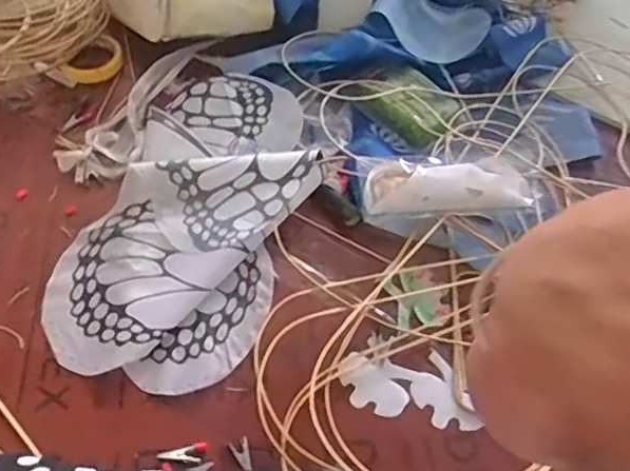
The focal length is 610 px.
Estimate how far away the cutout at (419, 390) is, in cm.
64.6
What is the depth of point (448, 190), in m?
0.731
